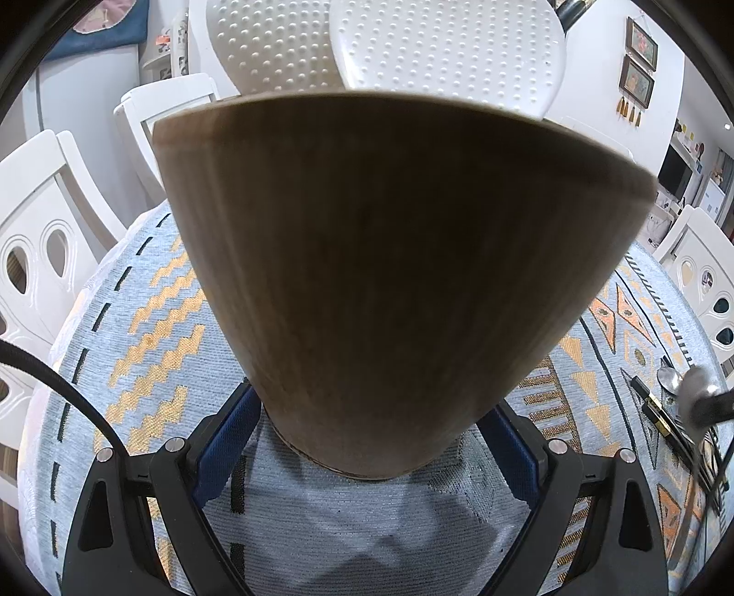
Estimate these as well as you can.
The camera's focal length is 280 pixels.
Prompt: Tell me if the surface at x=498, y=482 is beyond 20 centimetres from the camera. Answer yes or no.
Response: No.

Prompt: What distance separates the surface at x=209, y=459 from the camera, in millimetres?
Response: About 73 millimetres.

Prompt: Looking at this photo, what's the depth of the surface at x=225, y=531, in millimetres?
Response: Roughly 86 millimetres from the viewpoint.

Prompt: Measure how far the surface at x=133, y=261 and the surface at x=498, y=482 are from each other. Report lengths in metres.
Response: Around 0.309 metres, point to point.

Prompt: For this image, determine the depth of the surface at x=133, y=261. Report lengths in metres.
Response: The surface at x=133, y=261 sits about 0.187 metres away.

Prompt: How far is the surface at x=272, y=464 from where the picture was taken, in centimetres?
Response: Roughly 11.3 centimetres from the viewpoint.

